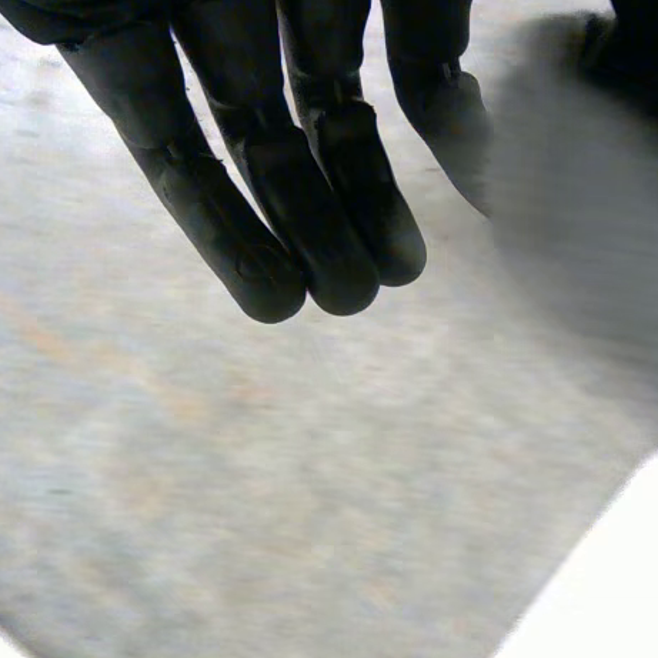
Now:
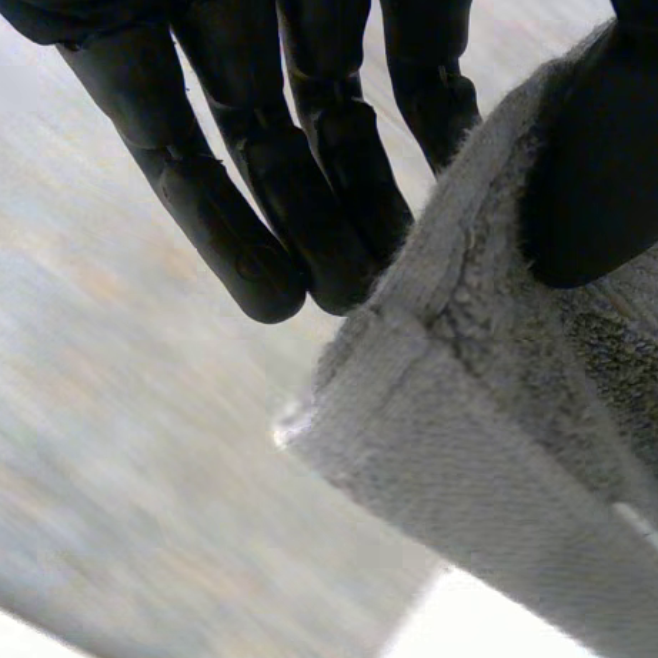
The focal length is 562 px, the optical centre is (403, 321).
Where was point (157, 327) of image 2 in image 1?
[240, 466]
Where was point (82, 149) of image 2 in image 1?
[199, 314]
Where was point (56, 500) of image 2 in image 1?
[137, 611]
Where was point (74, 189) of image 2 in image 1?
[189, 346]
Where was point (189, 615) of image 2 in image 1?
out of view
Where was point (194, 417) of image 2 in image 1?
[262, 549]
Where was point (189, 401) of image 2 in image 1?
[258, 534]
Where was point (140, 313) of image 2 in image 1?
[228, 453]
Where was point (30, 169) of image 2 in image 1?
[158, 328]
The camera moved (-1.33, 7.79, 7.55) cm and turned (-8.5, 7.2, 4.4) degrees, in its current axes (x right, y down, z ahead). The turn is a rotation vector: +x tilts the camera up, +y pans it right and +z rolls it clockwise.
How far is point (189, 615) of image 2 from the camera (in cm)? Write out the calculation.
Same point in image 1: out of view, so can't triangulate
Depth by eye ≈ 54.7 cm
